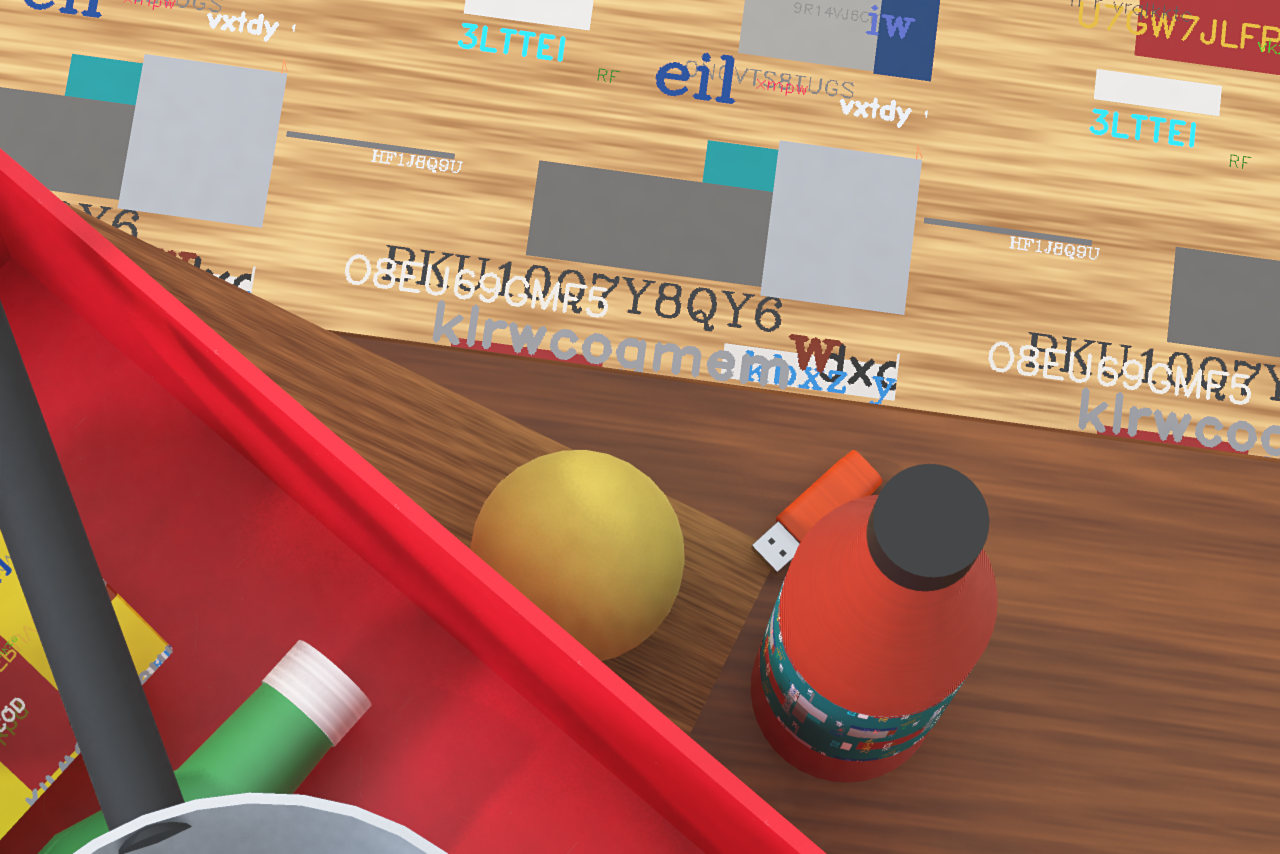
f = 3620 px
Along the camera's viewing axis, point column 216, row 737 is 1097 millimetres out.
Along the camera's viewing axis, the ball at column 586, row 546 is 1092 millimetres out.
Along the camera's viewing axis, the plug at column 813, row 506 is 1158 millimetres out.
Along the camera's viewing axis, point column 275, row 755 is 1092 millimetres out.
